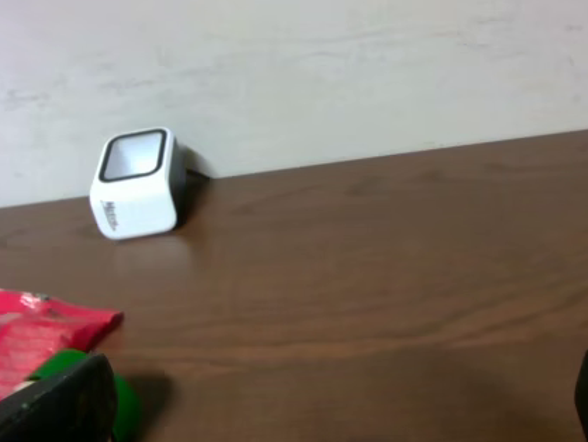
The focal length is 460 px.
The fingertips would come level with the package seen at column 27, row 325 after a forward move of 20.5 cm.
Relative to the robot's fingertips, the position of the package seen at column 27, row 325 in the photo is higher.
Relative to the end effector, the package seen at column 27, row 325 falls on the left.
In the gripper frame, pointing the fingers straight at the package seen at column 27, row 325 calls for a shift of 23.7 cm to the left and 13.7 cm down.
